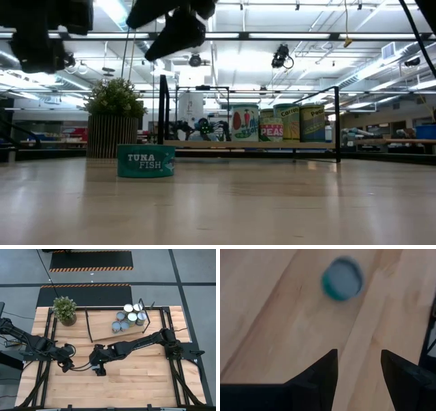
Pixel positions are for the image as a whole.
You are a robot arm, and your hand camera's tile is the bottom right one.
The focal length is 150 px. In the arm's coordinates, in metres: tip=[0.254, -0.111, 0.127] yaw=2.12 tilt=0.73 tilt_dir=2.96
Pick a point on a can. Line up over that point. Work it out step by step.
Can: pixel (342, 277)
Where the gripper would land: (310, 356)
Gap right in the image ≈ 0.036 m
Gap up in the image ≈ 0.124 m
Image right, in the arm's axes = (cos(yaw), sin(yaw)) = (cos(2.12), sin(2.12)) = (-0.522, 0.853)
Image up, in the arm's axes = (-sin(yaw), cos(yaw)) = (-0.853, -0.522)
Move = gap right × image right + gap up × image up = 0.036 × (-0.522, 0.853) + 0.124 × (-0.853, -0.522) = (-0.125, -0.034) m
New position = tip + move = (0.254, -0.111) + (-0.125, -0.034) = (0.129, -0.145) m
Distance to move = √((-0.125)² + (-0.034)²) = 0.130 m
Lined up before moving (within 0.02 m)? 0.130 ≥ 0.02, so no
